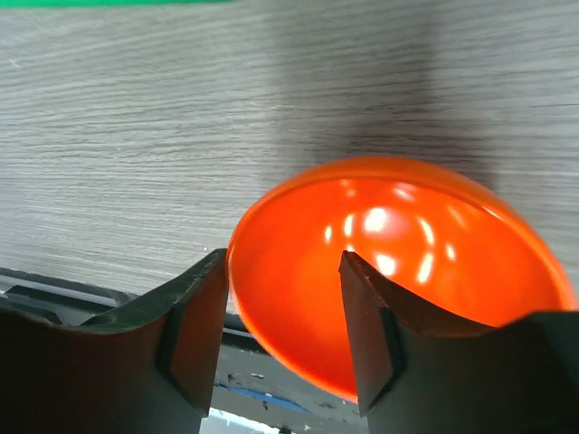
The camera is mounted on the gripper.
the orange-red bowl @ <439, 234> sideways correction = 6.5 centimeters to the right
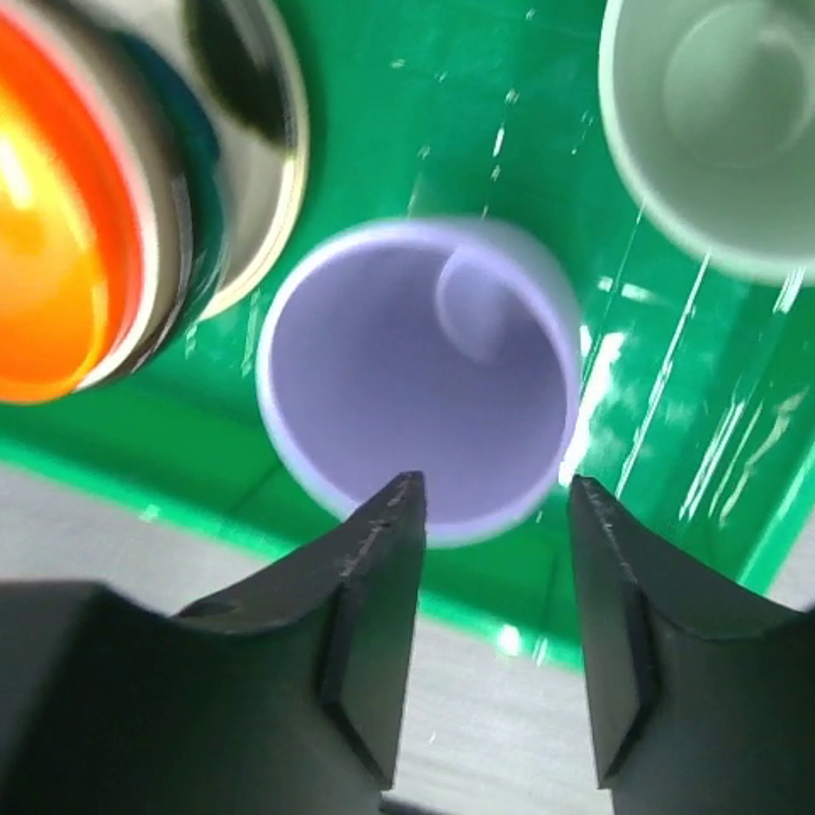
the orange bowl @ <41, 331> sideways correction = 13.3 centimeters to the left
